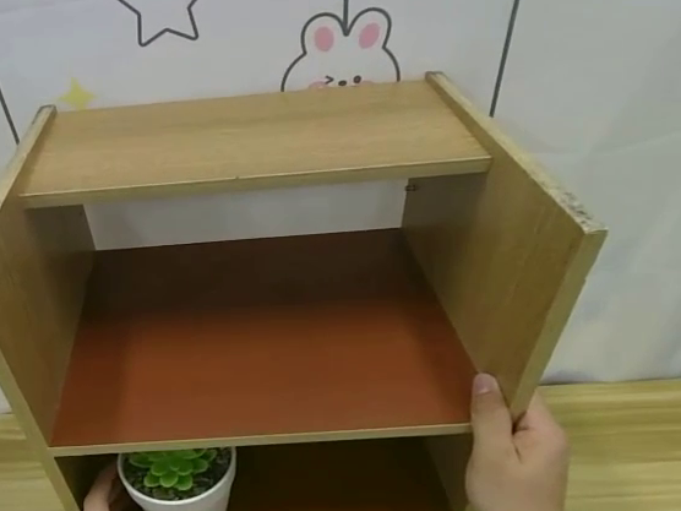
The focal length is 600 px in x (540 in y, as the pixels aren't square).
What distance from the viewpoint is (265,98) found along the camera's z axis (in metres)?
0.50

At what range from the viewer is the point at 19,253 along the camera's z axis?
34.6 cm

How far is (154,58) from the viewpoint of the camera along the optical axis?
0.47m

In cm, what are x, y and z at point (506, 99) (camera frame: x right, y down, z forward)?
(12.5, -13.4, 53.9)

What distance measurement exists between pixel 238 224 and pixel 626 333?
1.453ft

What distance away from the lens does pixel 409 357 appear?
0.49 metres

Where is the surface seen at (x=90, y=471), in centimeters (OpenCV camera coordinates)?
(-18.8, 18.4, 41.6)

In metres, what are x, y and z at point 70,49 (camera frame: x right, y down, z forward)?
(-0.207, -0.177, 0.453)

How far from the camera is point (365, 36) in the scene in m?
0.50

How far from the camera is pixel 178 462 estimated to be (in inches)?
16.04

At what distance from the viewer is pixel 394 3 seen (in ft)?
1.62

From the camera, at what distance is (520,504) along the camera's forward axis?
0.38m

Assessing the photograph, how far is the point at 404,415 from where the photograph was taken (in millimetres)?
431
